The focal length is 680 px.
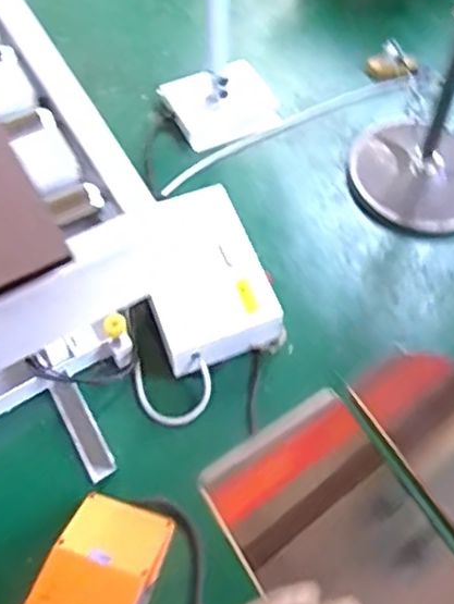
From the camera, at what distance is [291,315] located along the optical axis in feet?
5.749

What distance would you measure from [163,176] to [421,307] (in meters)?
0.777

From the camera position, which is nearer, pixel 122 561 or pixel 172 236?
pixel 122 561

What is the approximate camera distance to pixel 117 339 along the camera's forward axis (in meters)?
1.579

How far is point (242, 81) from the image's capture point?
196.3cm

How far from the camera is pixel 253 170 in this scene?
1.902 metres

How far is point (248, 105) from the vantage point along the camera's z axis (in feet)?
6.465

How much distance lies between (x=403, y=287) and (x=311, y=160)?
1.459 feet

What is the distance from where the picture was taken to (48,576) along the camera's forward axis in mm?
1318

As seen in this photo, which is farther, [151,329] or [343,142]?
[343,142]

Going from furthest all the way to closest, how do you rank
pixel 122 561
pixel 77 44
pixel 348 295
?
1. pixel 77 44
2. pixel 348 295
3. pixel 122 561

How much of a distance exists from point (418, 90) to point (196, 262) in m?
1.009

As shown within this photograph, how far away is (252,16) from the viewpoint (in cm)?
221.9

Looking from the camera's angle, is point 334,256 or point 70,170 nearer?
point 70,170

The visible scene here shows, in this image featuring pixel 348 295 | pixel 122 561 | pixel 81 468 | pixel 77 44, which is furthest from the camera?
pixel 77 44

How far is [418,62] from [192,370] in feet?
4.239

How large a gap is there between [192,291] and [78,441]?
1.228 ft

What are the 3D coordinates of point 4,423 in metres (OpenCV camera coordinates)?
(-0.455, 0.236, 1.563)

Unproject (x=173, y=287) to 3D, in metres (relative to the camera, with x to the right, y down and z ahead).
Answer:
(-0.115, -0.039, 1.552)

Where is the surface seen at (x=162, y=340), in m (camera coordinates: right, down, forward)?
(-0.137, 0.072, 1.568)

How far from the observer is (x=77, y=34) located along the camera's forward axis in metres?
2.088

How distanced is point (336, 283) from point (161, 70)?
0.900 metres

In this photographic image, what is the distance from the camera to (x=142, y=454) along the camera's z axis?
1589 millimetres
